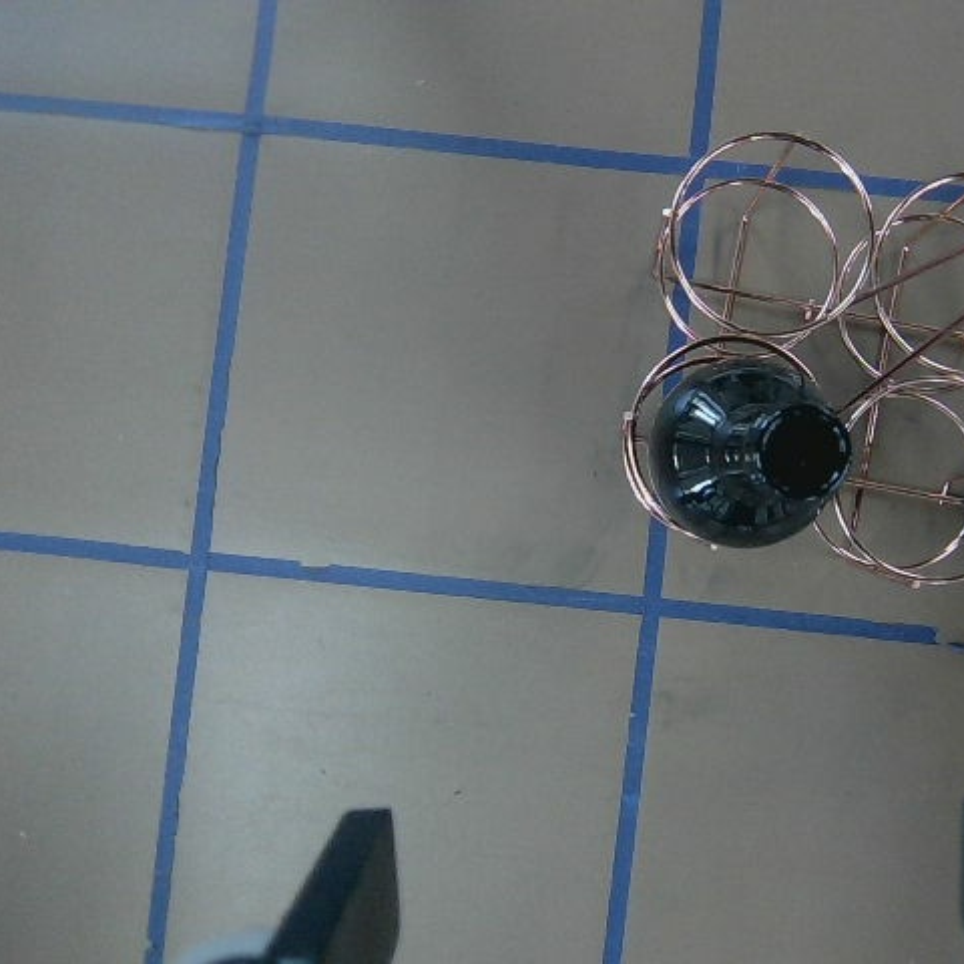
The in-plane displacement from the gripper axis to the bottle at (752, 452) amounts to 28 mm to the right and 58 mm up.
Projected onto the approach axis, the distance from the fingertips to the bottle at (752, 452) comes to 95 mm.
